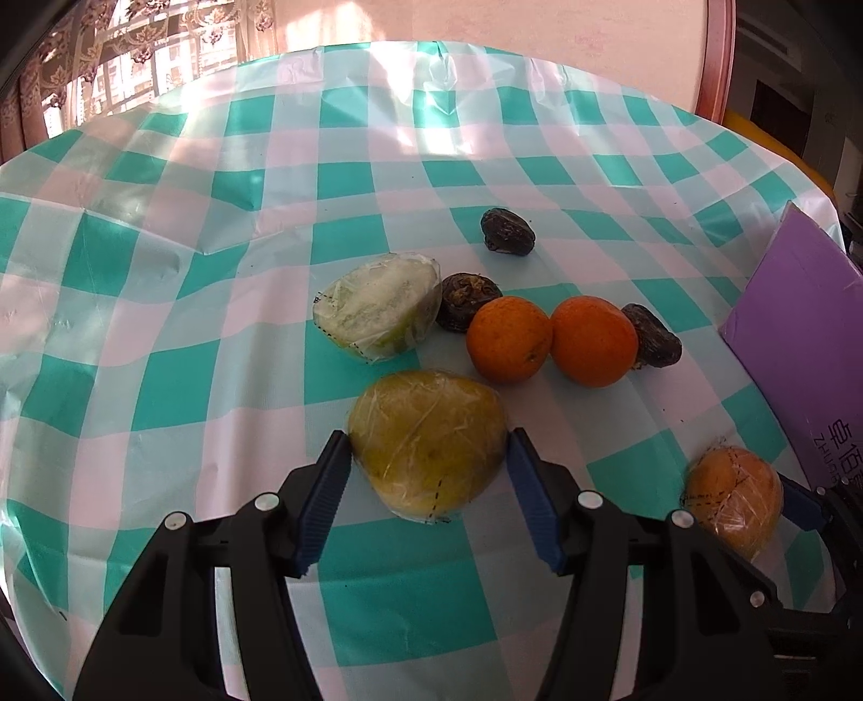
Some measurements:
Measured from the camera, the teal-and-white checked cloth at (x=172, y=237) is eight inches away.
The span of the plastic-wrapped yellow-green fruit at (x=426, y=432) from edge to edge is two inches.
